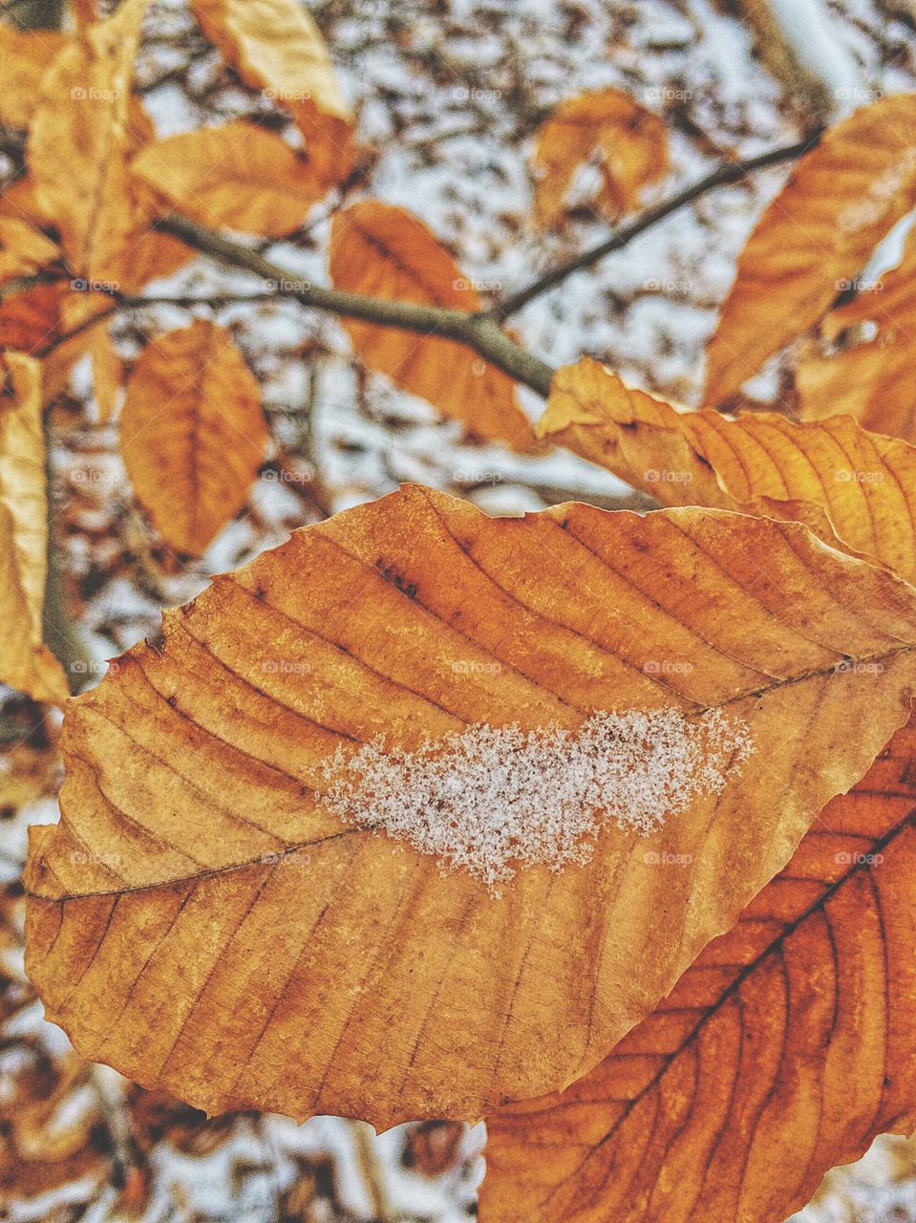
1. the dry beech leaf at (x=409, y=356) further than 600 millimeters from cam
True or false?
false
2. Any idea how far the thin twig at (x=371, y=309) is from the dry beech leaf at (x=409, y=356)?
They're about 41 millimeters apart.
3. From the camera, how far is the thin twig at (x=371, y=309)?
About 190 millimeters from the camera.
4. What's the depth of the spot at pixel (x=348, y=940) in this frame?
Roughly 104 millimeters from the viewpoint.
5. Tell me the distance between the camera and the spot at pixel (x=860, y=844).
Depth: 111 millimeters.
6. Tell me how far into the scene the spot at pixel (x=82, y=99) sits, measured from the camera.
The camera is 161 millimeters from the spot at pixel (x=82, y=99).
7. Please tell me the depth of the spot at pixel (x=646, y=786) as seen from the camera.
Its depth is about 104 millimeters.
